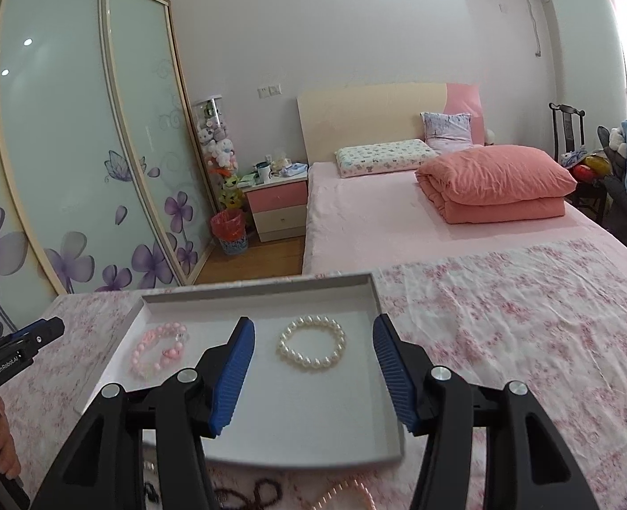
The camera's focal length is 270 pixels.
Comparing the spot at pixel x=148, y=394 with the spot at pixel x=94, y=244, the object at greater depth is the spot at pixel x=94, y=244.
Depth-wise, of the spot at pixel x=346, y=444 and the spot at pixel x=469, y=304, the nearer is the spot at pixel x=346, y=444.
The z-distance from the camera to the spot at pixel x=209, y=211 is 2201 millimetres.
